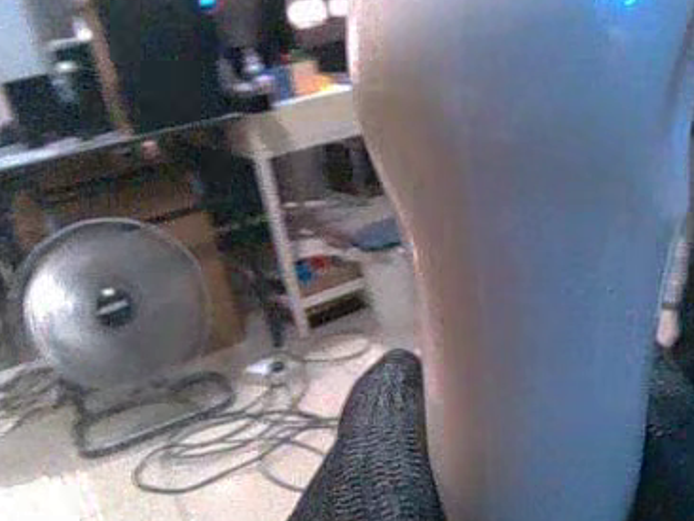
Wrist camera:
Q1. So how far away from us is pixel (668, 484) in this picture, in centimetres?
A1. about 6.6 cm

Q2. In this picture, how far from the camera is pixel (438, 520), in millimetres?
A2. about 65 mm

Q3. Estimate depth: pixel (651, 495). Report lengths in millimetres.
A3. about 68 mm

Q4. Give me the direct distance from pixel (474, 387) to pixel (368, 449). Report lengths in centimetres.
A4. about 1.4 cm

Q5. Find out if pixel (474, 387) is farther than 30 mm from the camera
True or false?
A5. true

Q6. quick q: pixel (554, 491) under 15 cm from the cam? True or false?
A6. true

